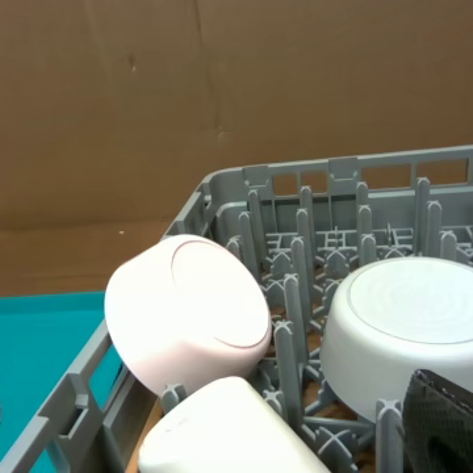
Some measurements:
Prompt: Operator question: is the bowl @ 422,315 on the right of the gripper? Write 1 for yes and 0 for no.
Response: 1

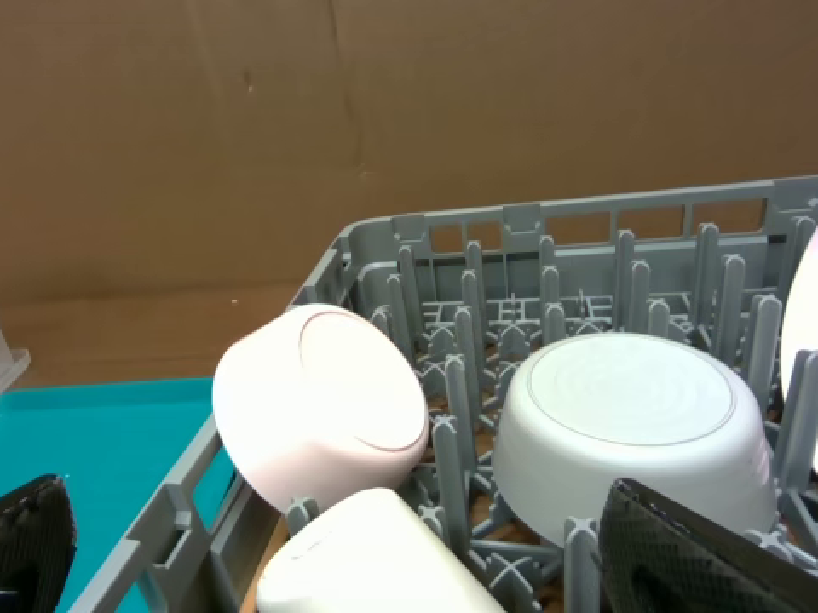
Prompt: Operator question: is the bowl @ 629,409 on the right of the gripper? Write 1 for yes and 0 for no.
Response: 1

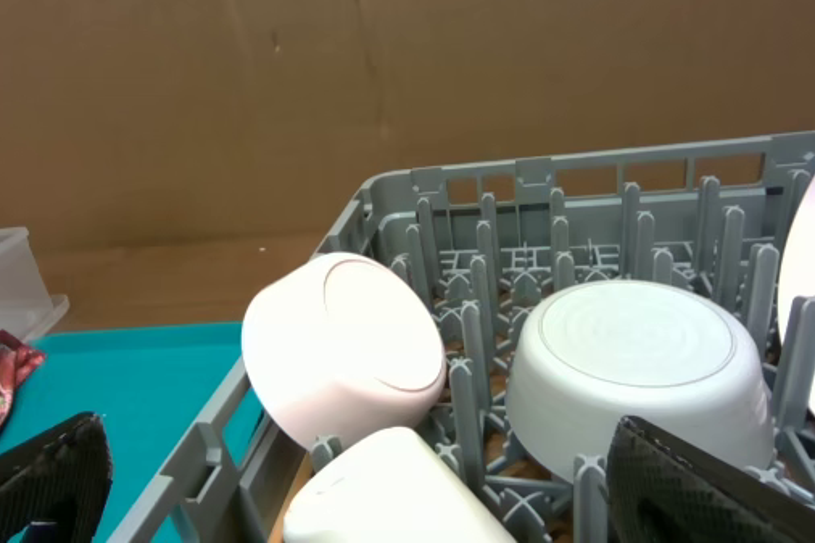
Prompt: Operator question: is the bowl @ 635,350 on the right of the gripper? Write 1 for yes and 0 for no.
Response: 1

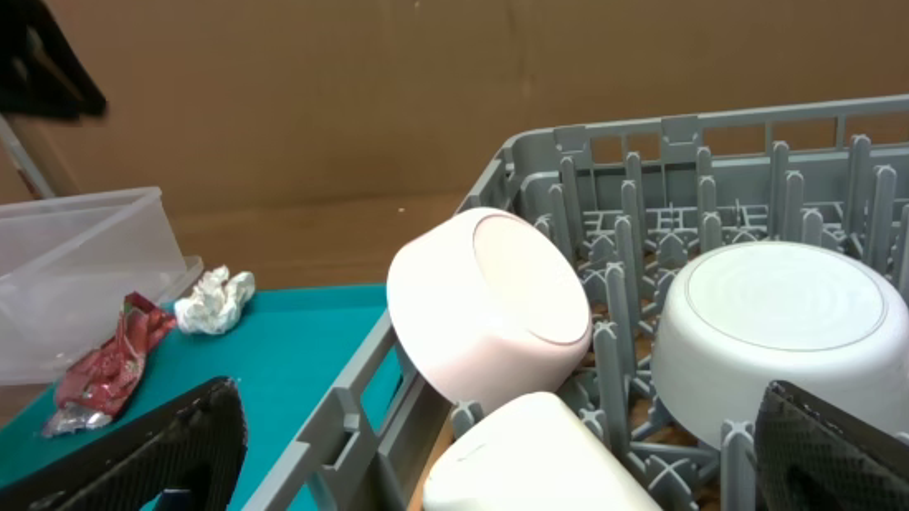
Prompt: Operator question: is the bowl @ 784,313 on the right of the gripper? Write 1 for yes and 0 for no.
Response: 1

